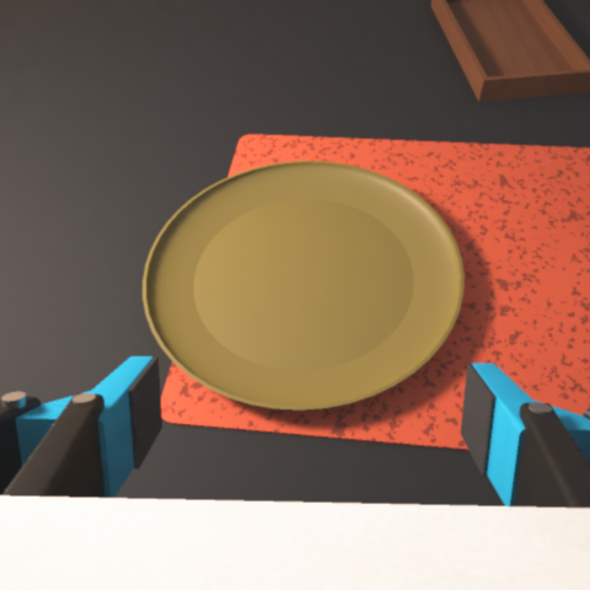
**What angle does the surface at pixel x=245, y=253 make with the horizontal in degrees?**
0

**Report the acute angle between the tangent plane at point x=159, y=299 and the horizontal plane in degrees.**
24

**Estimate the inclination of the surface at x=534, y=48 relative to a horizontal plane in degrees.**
0

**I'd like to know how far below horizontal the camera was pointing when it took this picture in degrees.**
53

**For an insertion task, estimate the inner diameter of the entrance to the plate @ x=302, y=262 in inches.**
6.2

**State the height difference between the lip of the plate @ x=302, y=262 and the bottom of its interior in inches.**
0.4

